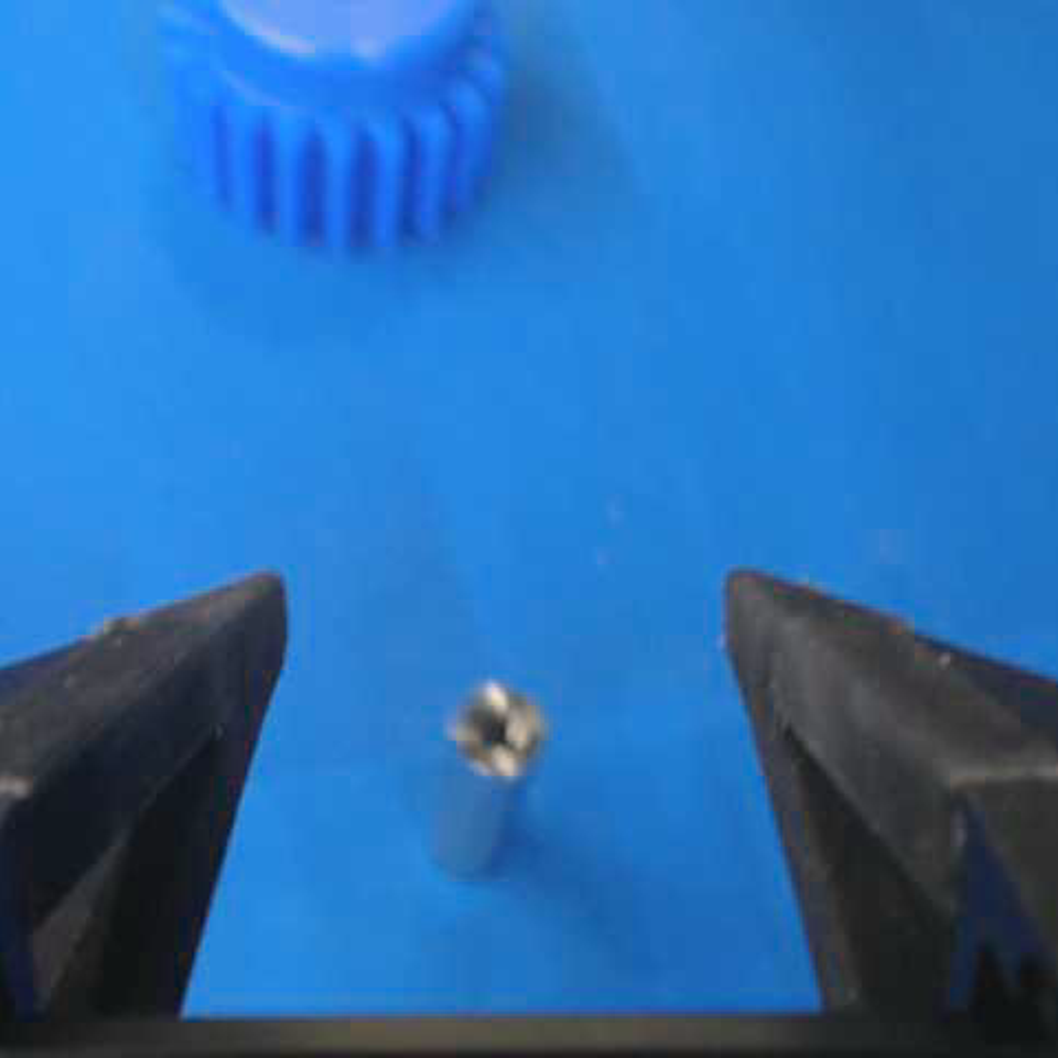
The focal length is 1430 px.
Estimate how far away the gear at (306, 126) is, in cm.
27.1
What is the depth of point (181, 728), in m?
0.125
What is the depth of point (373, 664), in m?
0.230
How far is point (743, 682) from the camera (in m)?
0.159
